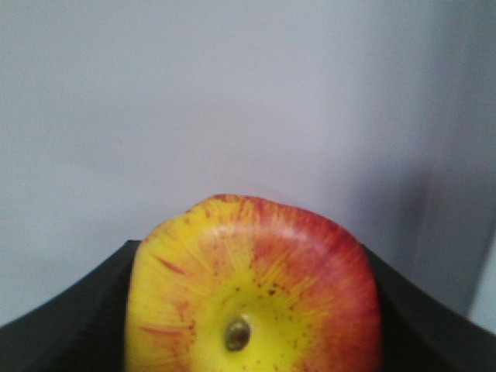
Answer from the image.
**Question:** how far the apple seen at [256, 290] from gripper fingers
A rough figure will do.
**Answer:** My estimate: 1 inch.

